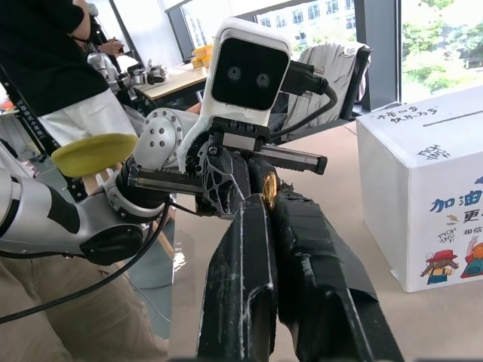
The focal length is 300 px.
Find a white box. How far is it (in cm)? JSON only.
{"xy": [421, 147], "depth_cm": 27.5}
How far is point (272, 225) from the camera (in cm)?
7.9
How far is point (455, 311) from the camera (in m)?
0.276
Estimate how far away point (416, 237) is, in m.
0.285
